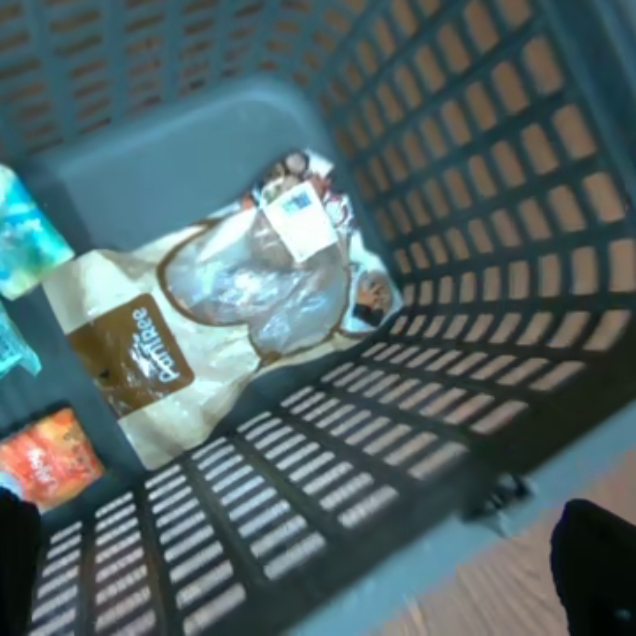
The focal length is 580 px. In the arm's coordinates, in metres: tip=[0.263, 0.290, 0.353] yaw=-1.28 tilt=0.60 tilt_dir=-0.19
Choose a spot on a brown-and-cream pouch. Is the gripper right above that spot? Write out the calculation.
Brown-and-cream pouch: pixel (200, 318)
Spot straight below the gripper: (150, 397)
Gap right in the image ≈ 0.032 m
Gap up in the image ≈ 0.054 m
Image right, in the arm's axes = (cos(yaw), sin(yaw)) = (cos(-1.28), sin(-1.28)) = (0.287, -0.958)
Image up, in the arm's axes = (-sin(yaw), cos(yaw)) = (0.958, 0.287)
Move = gap right * image right + gap up * image up = 0.032 * (0.287, -0.958) + 0.054 * (0.958, 0.287) = (0.061, -0.015) m
Goal = tip + move = (0.263, 0.290) + (0.061, -0.015) = (0.324, 0.275) m
Distance to move = sqrt(0.061^2 + (-0.015)^2) = 0.063 m
Lined up (within 0.02 m)? 0.063 >= 0.02, so no
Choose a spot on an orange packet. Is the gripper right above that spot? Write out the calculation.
Orange packet: pixel (36, 463)
Spot straight below the gripper: (150, 397)
Gap right in the image ≈ -0.071 m
Gap up in the image ≈ -0.041 m
Image right, in the arm's axes = (cos(yaw), sin(yaw)) = (cos(-1.28), sin(-1.28)) = (0.287, -0.958)
Image up, in the arm's axes = (-sin(yaw), cos(yaw)) = (0.958, 0.287)
Move = gap right * image right + gap up * image up = -0.071 * (0.287, -0.958) + (-0.041) * (0.958, 0.287) = (-0.060, 0.056) m
Goal = tip + move = (0.263, 0.290) + (-0.060, 0.056) = (0.203, 0.346) m
Distance to move = sqrt((-0.060)^2 + 0.056^2) = 0.082 m
Lined up (within 0.02 m)? 0.082 >= 0.02, so no
